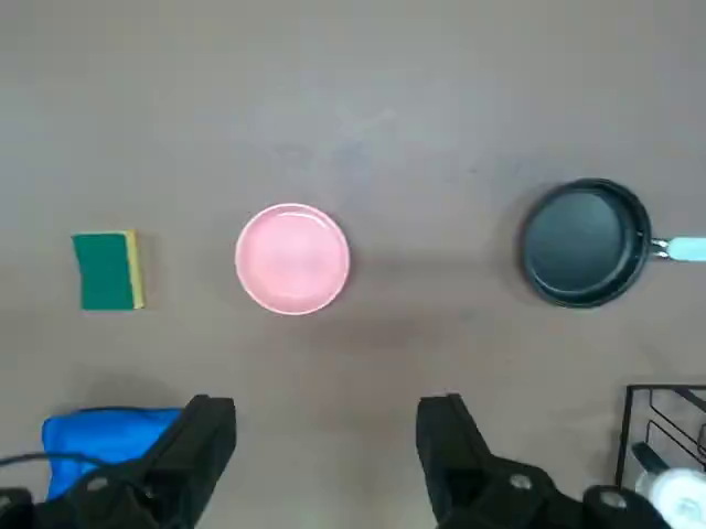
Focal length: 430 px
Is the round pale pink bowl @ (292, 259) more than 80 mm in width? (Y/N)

Y.

